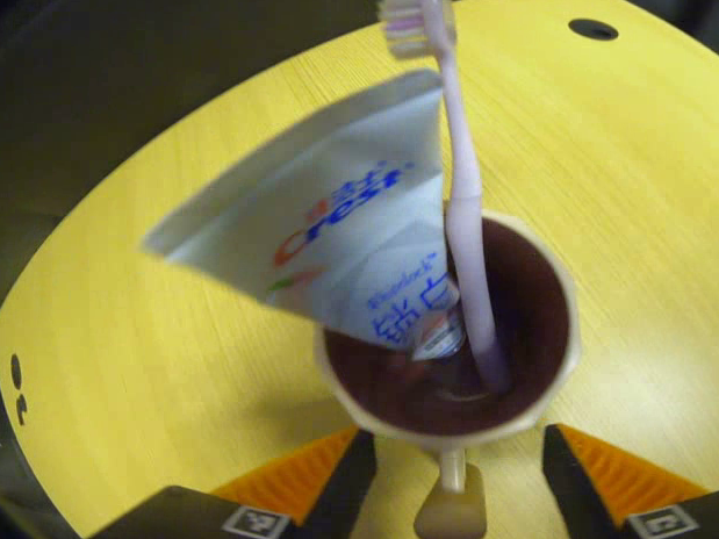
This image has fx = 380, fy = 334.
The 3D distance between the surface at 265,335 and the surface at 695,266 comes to 26.4 centimetres.
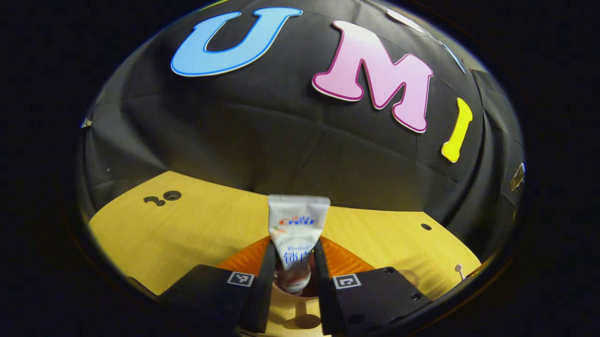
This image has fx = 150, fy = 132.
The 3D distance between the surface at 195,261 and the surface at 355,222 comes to 38.8 centimetres.
